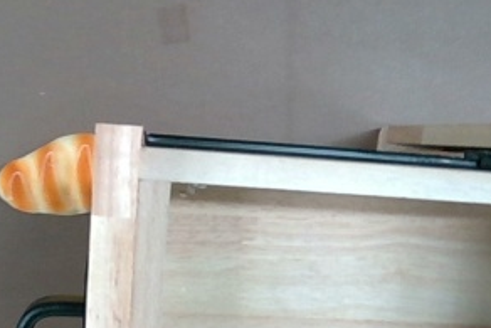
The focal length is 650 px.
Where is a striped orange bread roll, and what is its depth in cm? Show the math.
Position in the image: (49, 180)
Edges: (44, 145), (44, 212)
Span in the image = 212 - 145 = 67 px
True span ≈ 5.2 cm
Distance from the camera = focal length · true span / span in the image = 650 · 5.2 / 67 = 50.4 cm
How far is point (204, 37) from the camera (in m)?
0.526
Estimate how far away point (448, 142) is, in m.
0.429
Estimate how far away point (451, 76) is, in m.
0.545
